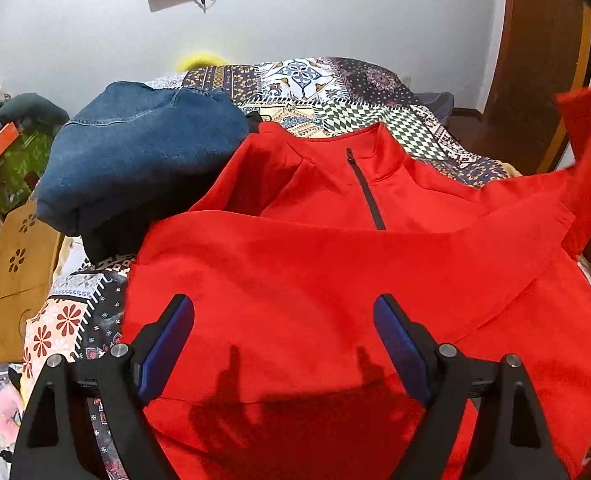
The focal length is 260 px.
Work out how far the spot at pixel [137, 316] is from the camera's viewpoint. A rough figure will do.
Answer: 7 inches
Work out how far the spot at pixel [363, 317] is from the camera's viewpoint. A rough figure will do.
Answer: 8 inches
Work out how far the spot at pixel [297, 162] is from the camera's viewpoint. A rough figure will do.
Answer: 10 inches
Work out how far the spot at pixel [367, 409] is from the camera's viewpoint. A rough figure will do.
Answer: 6 inches
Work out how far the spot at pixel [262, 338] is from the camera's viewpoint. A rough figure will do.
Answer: 7 inches
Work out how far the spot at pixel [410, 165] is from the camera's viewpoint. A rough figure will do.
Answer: 14 inches
